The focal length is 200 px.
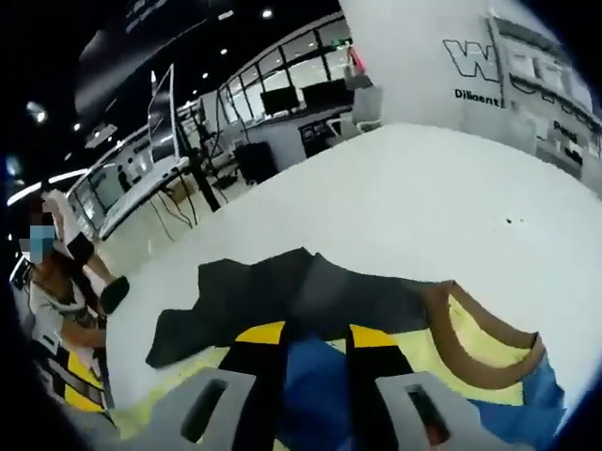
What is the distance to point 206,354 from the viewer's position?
5.80 inches

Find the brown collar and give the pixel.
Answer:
[481, 343]

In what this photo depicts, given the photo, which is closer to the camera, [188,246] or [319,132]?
[188,246]

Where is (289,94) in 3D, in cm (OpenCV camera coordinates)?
(-30.3, -188.3, 217.2)

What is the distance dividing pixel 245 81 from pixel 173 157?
5079 mm

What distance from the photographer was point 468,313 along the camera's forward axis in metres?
0.12

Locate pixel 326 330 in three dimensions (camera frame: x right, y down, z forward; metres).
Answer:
(0.012, 0.079, 0.149)

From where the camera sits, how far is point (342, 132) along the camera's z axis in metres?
1.91

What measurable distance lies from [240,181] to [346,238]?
2692 millimetres

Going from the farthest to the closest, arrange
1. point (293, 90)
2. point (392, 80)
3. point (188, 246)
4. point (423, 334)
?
point (293, 90)
point (392, 80)
point (188, 246)
point (423, 334)

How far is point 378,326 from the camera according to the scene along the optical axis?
142mm

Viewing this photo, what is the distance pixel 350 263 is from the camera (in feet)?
0.68

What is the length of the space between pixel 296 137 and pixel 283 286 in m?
1.89

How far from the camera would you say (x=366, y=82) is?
1.69 metres

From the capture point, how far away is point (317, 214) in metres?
0.29

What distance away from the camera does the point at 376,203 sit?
0.934 ft

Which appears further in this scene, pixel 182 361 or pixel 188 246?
pixel 188 246

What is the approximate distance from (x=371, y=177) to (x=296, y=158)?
1.76 m
